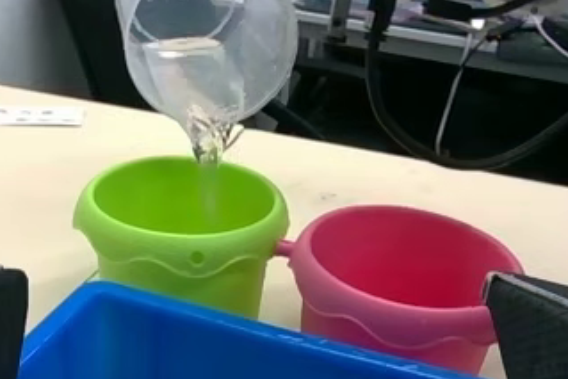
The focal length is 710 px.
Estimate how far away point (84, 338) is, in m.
0.313
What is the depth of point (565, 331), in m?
0.078
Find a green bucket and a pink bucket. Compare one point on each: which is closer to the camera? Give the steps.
Green bucket: pixel (205, 253), depth ≈ 34.6 cm
Pink bucket: pixel (389, 276), depth ≈ 41.1 cm
Comparison: 34.6 < 41.1
Closer: green bucket
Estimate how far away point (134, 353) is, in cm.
32.6
